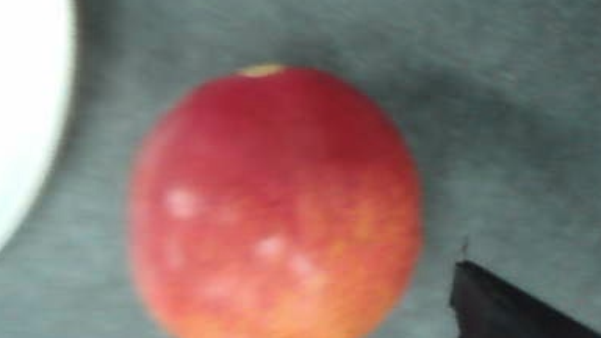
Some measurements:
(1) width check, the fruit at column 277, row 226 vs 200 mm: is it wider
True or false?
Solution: false
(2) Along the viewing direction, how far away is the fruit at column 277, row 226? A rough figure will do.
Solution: approx. 16 cm
